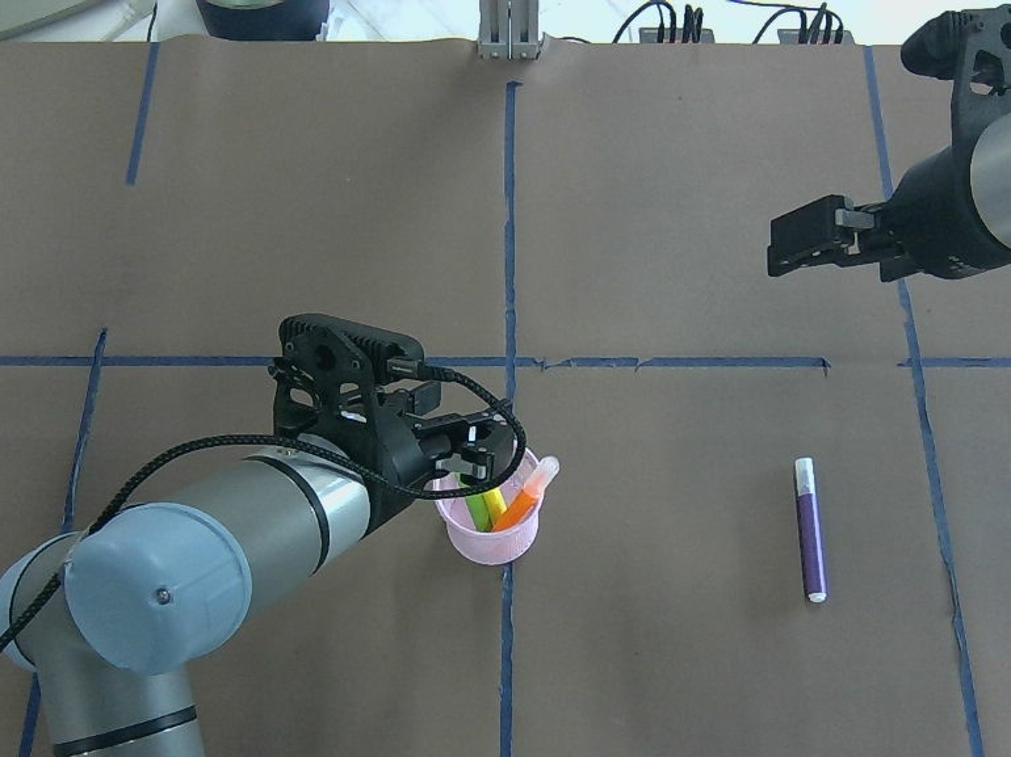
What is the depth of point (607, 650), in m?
0.796
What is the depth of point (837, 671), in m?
0.796
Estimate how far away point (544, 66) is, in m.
1.026
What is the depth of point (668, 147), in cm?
98.8
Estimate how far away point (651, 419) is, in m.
0.880
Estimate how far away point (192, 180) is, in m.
0.970
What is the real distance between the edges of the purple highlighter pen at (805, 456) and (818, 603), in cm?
13.6
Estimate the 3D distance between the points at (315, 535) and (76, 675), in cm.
14.3
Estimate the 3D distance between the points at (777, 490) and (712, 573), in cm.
10.5
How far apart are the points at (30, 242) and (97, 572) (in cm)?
67.1
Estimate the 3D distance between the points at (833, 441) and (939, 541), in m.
0.130
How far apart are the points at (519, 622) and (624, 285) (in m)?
0.362
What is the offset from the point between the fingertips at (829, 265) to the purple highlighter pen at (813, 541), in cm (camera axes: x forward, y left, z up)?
17.5, -4.3, -20.9
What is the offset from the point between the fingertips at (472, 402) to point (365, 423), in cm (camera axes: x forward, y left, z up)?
-17.3, 5.0, -2.5
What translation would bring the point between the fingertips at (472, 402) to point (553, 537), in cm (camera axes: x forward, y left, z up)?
13.5, -6.5, -11.2
